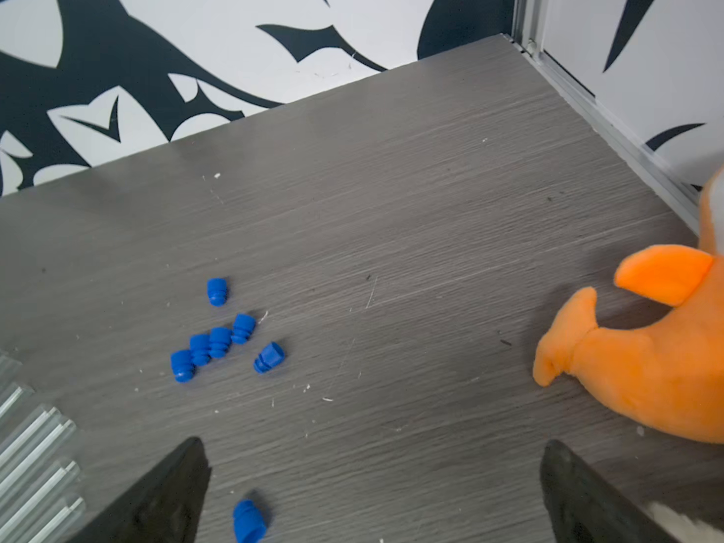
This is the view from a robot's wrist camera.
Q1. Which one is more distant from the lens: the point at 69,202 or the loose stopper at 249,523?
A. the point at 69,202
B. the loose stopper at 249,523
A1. A

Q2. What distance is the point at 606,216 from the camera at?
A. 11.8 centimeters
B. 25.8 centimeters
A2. B

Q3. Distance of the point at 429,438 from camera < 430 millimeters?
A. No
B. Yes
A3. B

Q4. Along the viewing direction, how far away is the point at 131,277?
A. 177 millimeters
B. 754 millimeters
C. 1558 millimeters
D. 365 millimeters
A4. D

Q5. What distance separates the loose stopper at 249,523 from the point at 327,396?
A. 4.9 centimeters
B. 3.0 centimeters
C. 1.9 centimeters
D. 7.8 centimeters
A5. D

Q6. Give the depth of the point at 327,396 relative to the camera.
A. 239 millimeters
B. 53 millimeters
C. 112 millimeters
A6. A

